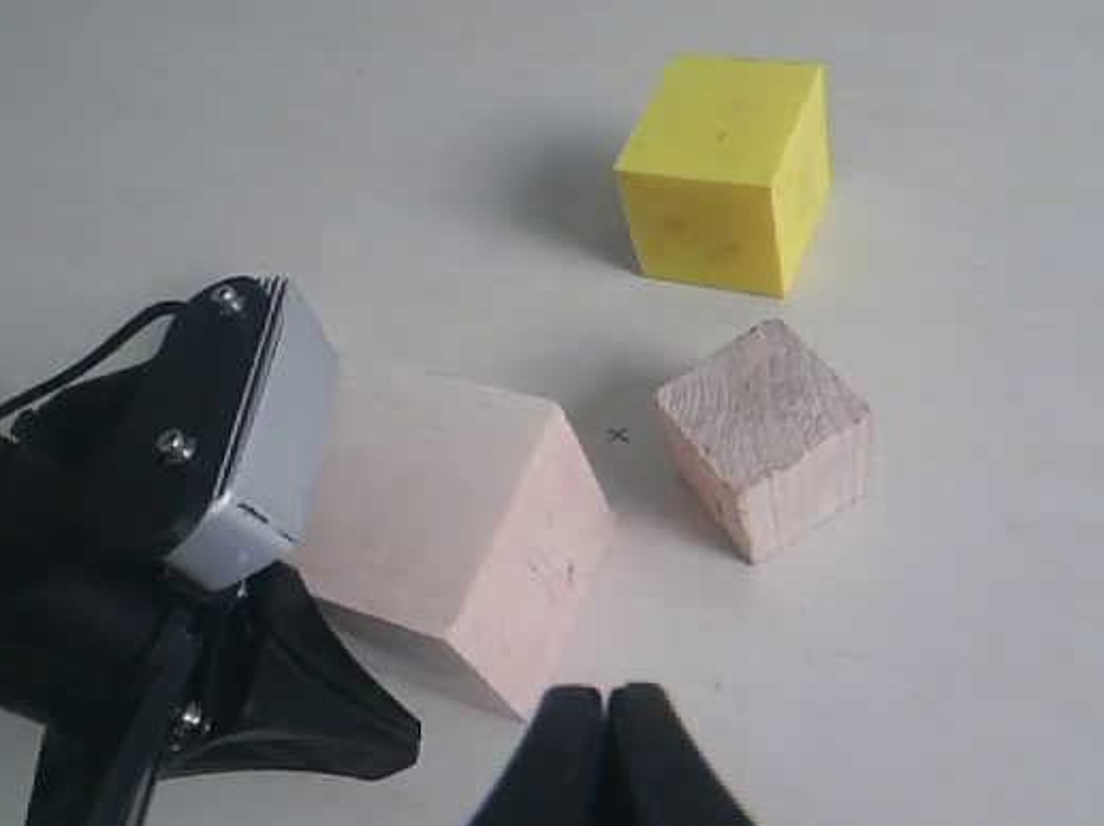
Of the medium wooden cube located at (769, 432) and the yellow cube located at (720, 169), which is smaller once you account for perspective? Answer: The medium wooden cube.
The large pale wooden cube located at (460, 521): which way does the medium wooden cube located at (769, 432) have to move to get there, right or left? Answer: Left.
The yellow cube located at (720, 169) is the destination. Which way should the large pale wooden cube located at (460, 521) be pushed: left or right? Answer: Right.
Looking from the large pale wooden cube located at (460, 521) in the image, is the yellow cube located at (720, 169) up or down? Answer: Up.
